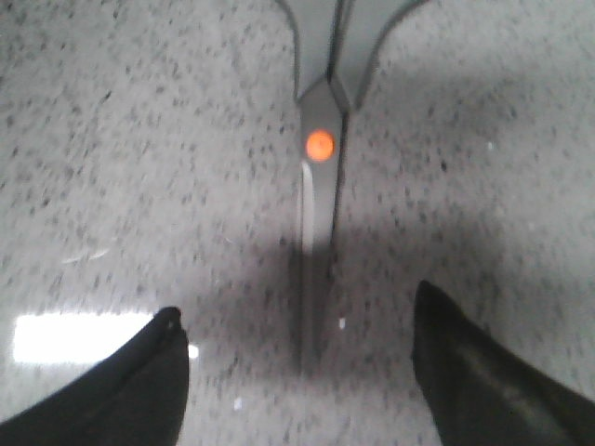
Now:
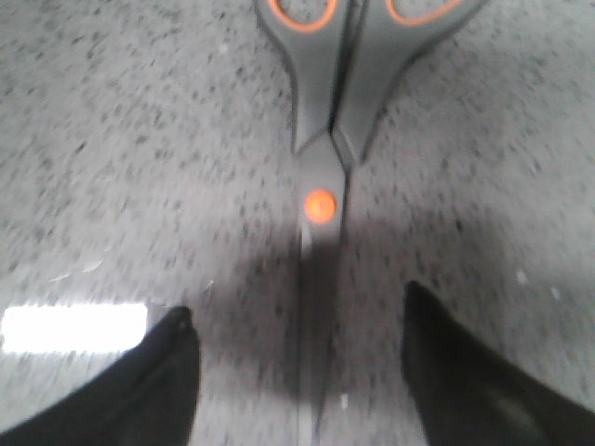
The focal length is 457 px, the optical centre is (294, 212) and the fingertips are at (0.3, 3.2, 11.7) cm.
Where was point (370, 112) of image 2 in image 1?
[363, 60]
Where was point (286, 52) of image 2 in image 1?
[289, 10]
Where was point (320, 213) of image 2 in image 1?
[320, 152]
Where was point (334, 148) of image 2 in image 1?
[332, 93]
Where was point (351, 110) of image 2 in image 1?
[347, 59]
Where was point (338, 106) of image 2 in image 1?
[336, 55]
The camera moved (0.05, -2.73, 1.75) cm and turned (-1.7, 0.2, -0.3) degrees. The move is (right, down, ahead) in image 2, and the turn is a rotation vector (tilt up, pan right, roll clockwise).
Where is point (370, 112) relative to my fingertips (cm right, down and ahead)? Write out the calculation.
Same point in image 1: (363, 60)
Lens distortion: small
Corrected for the turn = (363, 60) rotated by (1.7, -0.2, 0.3) degrees = (363, 45)
Shift in y = 45 - 112 = -67 px
Pixels from centre = 45 - 212 = -167 px
Depth = (focal length · move down - pixels from centre · move ahead) / shift = (457 · (-2.73) - (-167) · 1.75) / (-67) = (-1247.61 - (-292.25)) / (-67) = -955.36 / (-67) = 14.3 cm
Right of the camera = (x - centre x) · depth / focal length = (370 - 294) · 14.3 / 457 = 2.4 cm
Down from the camera = (y - centre y) · depth / focal length = (112 - 212) · 14.3 / 457 = -3.1 cm
From the fingertips = (right, down, depth) - fingertips = (2.4, -3.1, 14.3) - (0.3, 3.2, 11.7) = (2.1, -6.3, 2.6) cm
Would closing now pinch that exact spot? no
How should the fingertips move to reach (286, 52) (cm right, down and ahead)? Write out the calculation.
Same point in image 1: (289, 10)
Lens distortion: small
Corrected for the turn = (289, 10) rotated by (1.7, -0.2, 0.3) degrees = (288, -6)
Shift in y = -6 - 52 = -58 px
Pixels from centre = -6 - 212 = -218 px
Depth = (focal length · move down - pixels from centre · move ahead) / shift = (457 · (-2.73) - (-218) · 1.75) / (-58) = (-1247.61 - (-381.5)) / (-58) = -866.11 / (-58) = 14.9 cm
Right of the camera = (x - centre x) · depth / focal length = (286 - 294) · 14.9 / 457 = -0.3 cm
Down from the camera = (y - centre y) · depth / focal length = (52 - 212) · 14.9 / 457 = -5.2 cm
From the fingertips = (right, down, depth) - fingertips = (-0.3, -5.2, 14.9) - (0.3, 3.2, 11.7) = (-0.6, -8.4, 3.2) cm
Would closing now pinch that exact spot? no
